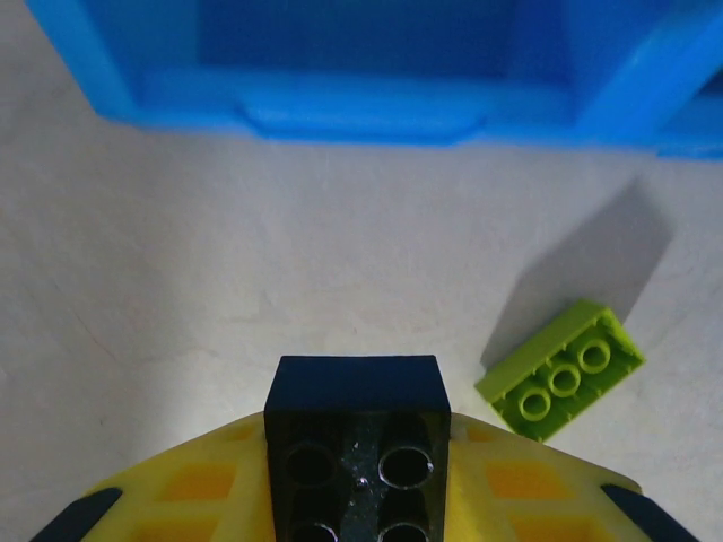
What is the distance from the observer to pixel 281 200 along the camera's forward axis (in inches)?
7.34

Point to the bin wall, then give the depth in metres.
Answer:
(339, 107), 0.131 metres

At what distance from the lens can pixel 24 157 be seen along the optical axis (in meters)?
0.176

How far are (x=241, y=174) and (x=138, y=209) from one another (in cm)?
4.5

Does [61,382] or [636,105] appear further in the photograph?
[61,382]

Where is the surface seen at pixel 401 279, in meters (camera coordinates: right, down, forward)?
(0.021, 0.003, 0.196)

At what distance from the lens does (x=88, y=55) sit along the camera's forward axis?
105 millimetres

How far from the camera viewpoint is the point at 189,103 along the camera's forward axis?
0.126 metres

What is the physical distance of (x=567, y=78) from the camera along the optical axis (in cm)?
13.6

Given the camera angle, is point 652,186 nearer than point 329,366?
No

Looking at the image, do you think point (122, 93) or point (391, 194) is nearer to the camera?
point (122, 93)

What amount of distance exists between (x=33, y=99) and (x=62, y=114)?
0.012m

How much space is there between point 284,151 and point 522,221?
0.353 feet

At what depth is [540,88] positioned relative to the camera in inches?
5.24

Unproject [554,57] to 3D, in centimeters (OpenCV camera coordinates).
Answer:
(6.5, -7.1, 14.4)

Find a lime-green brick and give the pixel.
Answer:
[562,369]

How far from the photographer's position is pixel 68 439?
0.196m

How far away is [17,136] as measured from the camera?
6.89 inches

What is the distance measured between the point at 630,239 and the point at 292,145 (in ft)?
0.516

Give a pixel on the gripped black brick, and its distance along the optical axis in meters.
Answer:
(356, 435), 0.075 meters
